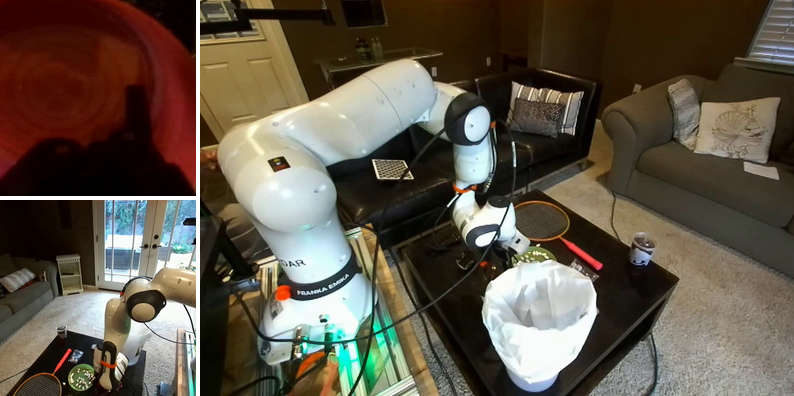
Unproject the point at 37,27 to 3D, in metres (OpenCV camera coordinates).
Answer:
(-0.023, -0.027, 0.171)

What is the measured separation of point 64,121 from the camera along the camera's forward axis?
190 mm

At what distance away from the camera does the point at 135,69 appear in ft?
0.58

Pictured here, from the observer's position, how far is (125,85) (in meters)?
0.18

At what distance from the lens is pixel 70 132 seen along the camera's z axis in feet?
0.63

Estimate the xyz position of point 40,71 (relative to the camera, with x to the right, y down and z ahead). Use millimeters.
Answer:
(-23, -11, 180)

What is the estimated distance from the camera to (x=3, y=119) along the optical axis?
0.19 meters

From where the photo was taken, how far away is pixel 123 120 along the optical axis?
0.19 meters

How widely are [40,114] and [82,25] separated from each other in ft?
0.14

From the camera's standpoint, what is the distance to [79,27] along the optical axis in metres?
0.17

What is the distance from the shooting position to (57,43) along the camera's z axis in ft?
0.57

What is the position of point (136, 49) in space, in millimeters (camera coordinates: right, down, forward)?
(15, -19, 174)

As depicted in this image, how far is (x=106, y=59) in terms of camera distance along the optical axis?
6.95 inches

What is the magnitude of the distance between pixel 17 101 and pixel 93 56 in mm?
37
